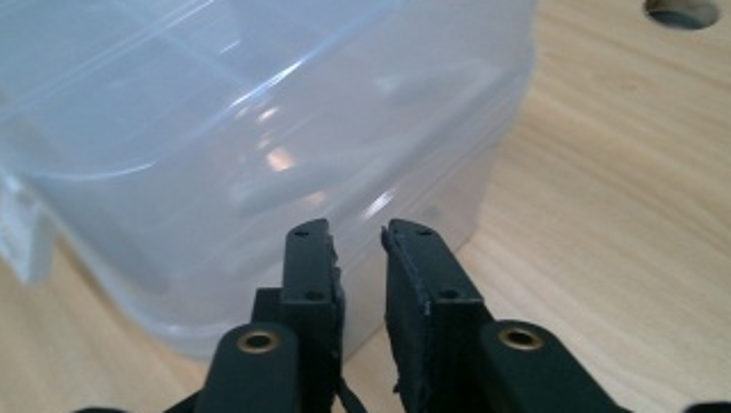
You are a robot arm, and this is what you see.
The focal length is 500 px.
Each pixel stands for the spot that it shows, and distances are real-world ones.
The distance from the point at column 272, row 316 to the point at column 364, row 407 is 17.3 centimeters.
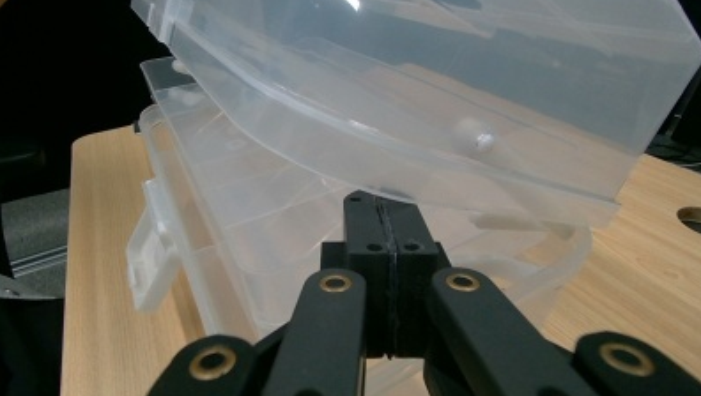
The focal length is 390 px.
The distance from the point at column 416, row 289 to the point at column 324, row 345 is 3.1 centimeters.
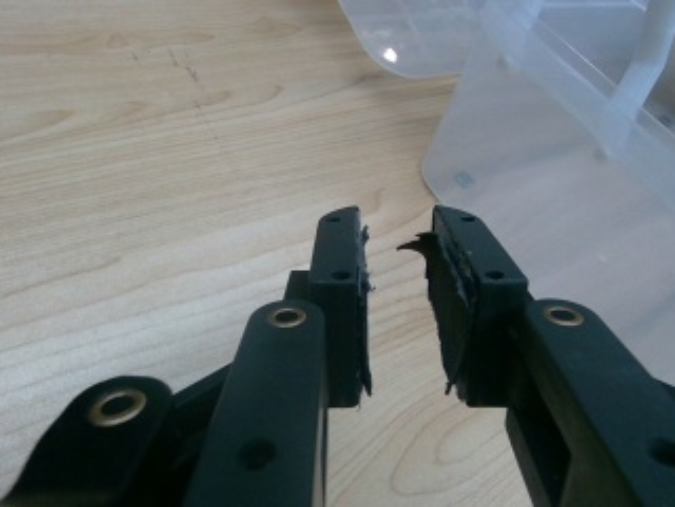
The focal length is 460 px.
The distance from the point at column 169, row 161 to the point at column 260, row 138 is 5.1 centimeters.
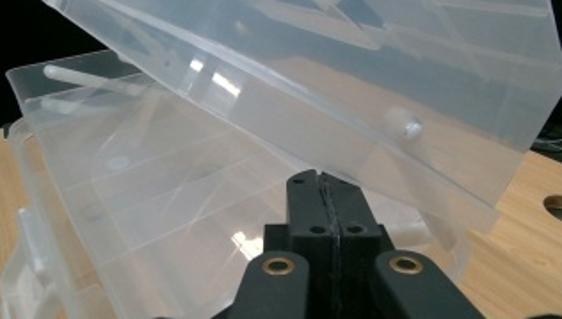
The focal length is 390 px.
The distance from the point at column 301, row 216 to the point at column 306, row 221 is 0.3 centimeters.
